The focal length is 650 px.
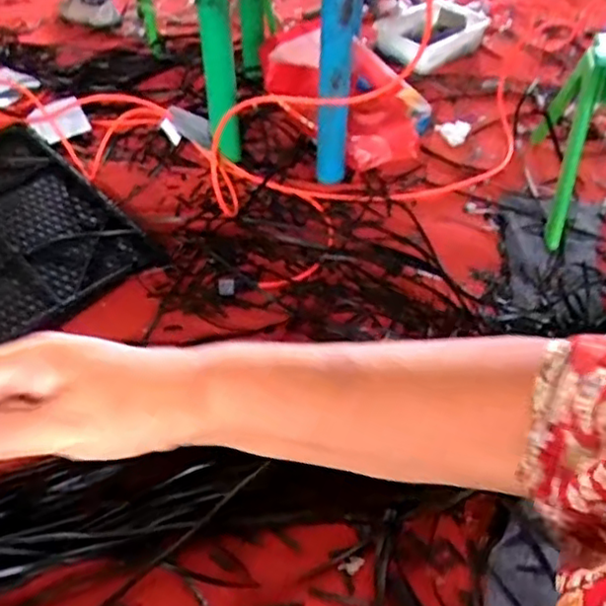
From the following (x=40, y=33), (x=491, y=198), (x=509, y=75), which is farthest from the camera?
(x=40, y=33)

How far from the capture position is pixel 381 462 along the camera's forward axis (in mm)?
359

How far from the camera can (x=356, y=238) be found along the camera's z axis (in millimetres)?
1206

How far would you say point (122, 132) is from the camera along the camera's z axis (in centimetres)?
145.9

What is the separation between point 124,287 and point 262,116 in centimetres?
53.5

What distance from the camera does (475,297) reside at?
1119mm

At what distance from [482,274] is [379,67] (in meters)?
0.444

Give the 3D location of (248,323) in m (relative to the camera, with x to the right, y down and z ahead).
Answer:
(-0.093, 0.034, 1.108)

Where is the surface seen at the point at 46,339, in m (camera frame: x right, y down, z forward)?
(-0.119, 0.017, 0.303)

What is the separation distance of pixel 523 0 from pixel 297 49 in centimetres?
67.0

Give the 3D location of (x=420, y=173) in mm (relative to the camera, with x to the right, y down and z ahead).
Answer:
(244, -269, 1363)

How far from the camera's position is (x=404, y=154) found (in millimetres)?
1378

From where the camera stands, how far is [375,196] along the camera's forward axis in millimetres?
1299

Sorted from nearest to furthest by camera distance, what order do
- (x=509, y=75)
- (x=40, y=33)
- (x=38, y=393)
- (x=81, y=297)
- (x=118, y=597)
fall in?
1. (x=38, y=393)
2. (x=118, y=597)
3. (x=81, y=297)
4. (x=509, y=75)
5. (x=40, y=33)

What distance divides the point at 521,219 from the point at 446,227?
0.142 meters

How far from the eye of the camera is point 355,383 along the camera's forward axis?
33.9 centimetres

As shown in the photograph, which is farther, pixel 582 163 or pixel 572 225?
pixel 582 163

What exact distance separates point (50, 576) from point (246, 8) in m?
1.195

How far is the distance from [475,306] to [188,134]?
649mm

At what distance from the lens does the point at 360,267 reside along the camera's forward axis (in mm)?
1176

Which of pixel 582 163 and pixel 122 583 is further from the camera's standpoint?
pixel 582 163

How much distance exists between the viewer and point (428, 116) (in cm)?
136.0

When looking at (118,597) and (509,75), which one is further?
(509,75)
